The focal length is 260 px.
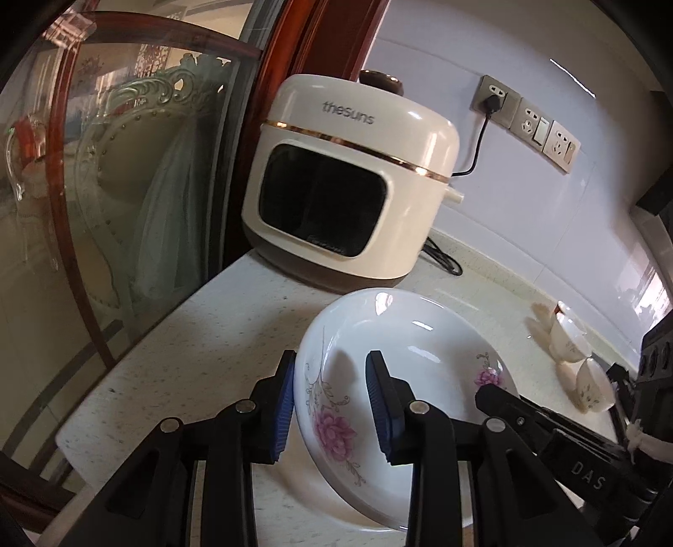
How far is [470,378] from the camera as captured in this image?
0.156 metres

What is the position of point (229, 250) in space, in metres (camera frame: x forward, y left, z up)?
(0.466, 0.194, 0.074)

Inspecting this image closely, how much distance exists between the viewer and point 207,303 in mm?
224

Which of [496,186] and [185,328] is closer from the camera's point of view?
[185,328]

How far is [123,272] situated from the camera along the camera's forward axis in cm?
50.1

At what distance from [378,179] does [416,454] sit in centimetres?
18.9

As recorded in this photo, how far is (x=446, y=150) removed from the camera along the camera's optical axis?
0.658 ft

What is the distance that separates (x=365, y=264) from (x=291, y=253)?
0.072m

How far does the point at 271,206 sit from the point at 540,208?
537 millimetres

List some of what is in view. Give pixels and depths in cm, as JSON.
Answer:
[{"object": "cream rice cooker", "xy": [349, 189], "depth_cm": 20.2}]

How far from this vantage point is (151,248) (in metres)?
0.458

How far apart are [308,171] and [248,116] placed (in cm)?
24.5

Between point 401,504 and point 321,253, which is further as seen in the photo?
point 321,253

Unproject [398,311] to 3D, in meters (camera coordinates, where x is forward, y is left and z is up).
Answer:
(0.170, -0.044, -0.014)

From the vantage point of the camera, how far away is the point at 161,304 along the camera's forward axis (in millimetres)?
523

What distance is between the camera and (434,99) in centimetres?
37.0

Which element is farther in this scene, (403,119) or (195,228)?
(195,228)

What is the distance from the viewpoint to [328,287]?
276 mm
